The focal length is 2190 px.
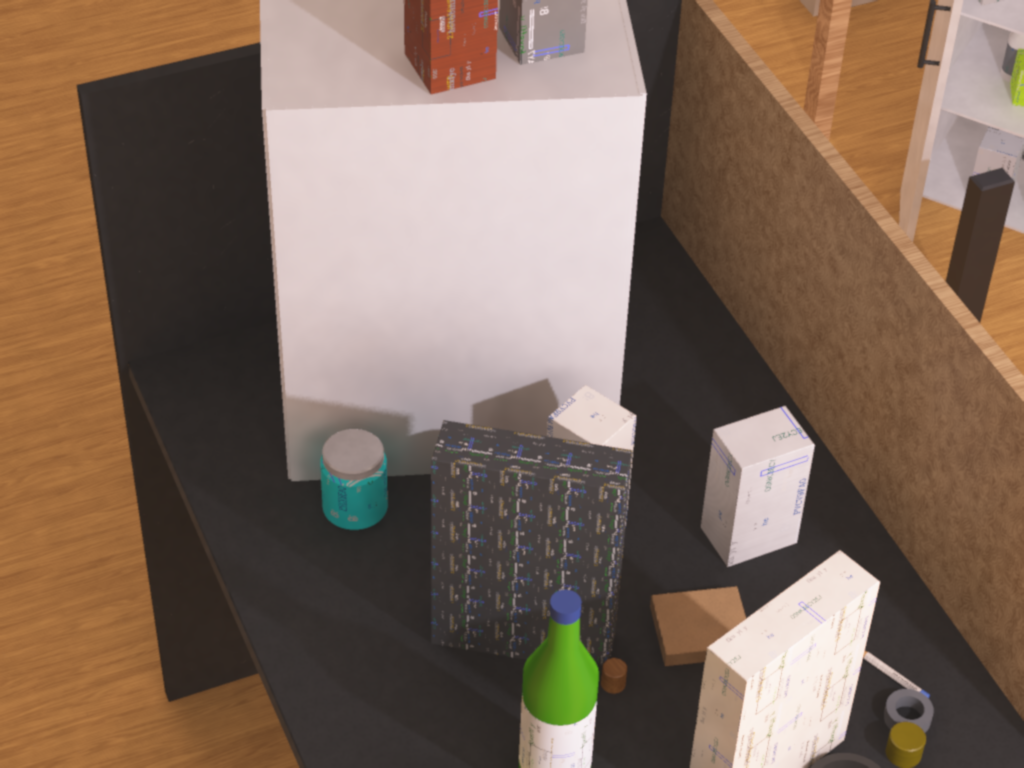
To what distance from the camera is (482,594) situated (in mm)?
2381

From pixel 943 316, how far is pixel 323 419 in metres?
0.724

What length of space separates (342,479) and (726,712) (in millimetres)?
581

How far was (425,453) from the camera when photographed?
261.4 cm

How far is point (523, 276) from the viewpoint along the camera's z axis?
242.3 cm

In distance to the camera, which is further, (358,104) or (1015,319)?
(1015,319)

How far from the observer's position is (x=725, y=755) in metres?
2.201

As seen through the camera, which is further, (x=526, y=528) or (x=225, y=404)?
(x=225, y=404)

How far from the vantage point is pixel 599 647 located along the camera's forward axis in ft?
7.896

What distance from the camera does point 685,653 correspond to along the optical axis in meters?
2.435

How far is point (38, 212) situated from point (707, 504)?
1896 mm

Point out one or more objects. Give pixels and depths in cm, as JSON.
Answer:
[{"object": "box", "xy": [756, 485], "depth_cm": 246.2}, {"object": "jar", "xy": [354, 479], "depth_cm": 251.0}]

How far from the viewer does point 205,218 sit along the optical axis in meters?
2.653

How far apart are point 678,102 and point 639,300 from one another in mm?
261

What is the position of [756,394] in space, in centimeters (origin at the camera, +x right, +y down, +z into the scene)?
(30.6, 1.3, 274.8)

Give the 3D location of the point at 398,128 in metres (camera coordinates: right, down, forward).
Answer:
(-0.117, -0.263, 2.258)

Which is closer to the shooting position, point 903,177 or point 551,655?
point 551,655

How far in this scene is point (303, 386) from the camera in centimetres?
251.4
